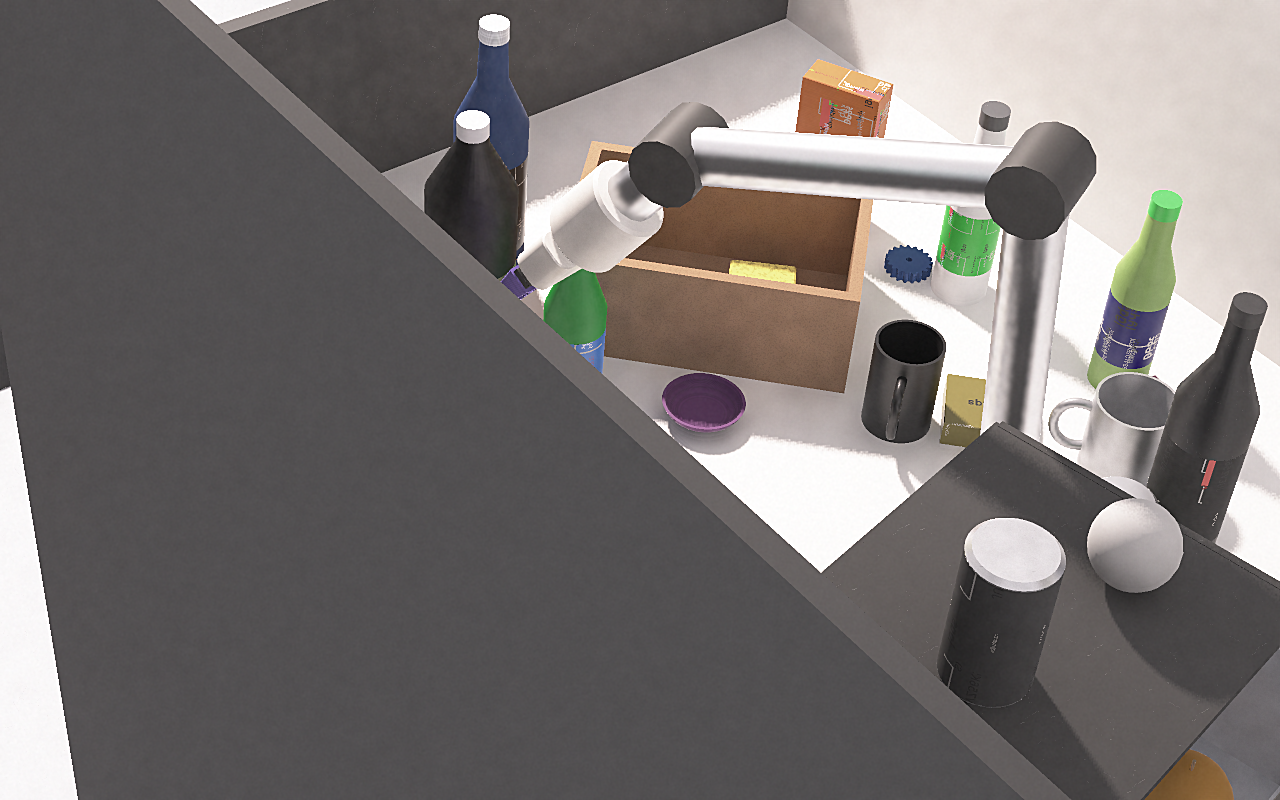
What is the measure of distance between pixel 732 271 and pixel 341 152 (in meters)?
0.866

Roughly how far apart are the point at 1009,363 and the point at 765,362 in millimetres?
533

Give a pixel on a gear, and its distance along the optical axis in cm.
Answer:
(908, 264), 237.7 cm

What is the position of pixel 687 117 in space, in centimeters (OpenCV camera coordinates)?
(3.9, -23.1, 180.6)

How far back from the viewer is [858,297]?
215.7 centimetres

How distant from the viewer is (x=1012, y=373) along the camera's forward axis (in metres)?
1.717

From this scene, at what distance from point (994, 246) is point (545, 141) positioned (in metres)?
0.539

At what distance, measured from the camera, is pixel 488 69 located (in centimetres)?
216.3

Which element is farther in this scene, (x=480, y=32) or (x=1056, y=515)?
(x=480, y=32)

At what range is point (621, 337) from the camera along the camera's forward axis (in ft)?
7.314

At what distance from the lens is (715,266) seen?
2.367m

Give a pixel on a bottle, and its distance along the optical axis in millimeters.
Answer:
[1211, 426], 1948 millimeters

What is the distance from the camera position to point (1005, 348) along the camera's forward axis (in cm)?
170.6

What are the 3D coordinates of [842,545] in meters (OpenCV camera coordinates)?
(0.190, 0.136, 2.072)

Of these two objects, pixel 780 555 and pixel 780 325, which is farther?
pixel 780 325

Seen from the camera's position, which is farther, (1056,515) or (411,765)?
(411,765)

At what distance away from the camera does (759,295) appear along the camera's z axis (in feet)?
7.108

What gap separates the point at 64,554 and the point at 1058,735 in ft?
4.241

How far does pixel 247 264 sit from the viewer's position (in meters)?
1.677
